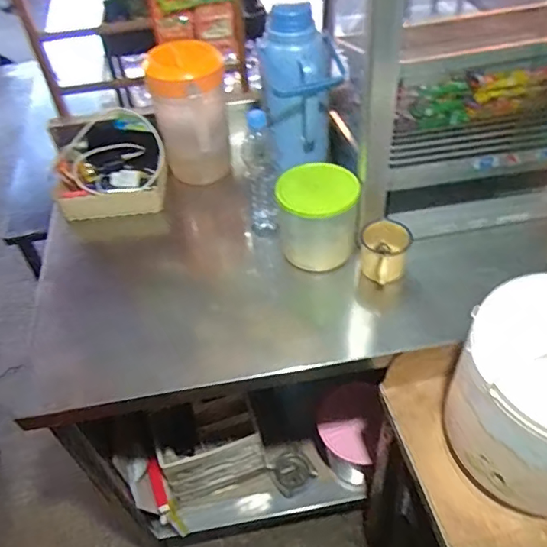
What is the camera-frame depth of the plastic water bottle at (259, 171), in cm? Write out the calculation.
Opposite edges: (249, 109), (269, 234)
Actual span parallel to the image plane ~ 23.5 cm
Span in pixels = sqrt((269 - 249)**2 + (234 - 109)**2) = 127 px
Focal length ~ 520 px
Depth = focal length * actual span / span in pixels = 520 * 23.5 / 127 = 96.2 cm
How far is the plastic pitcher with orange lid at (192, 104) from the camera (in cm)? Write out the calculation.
Opposite edges: (181, 39), (193, 184)
Actual span parallel to the image plane ~ 30.4 cm
Span in pixels = sqrt((193 - 181)**2 + (184 - 39)**2) = 145 px
Depth = focal length * actual span / span in pixels = 520 * 30.4 / 145 = 109.0 cm
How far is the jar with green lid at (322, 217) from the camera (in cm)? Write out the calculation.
Opposite edges: (318, 162), (319, 273)
Actual span parallel to the image plane ~ 20.1 cm
Span in pixels = sqrt((319 - 318)**2 + (273 - 162)**2) = 111 px
Depth = focal length * actual span / span in pixels = 520 * 20.1 / 111 = 94.2 cm
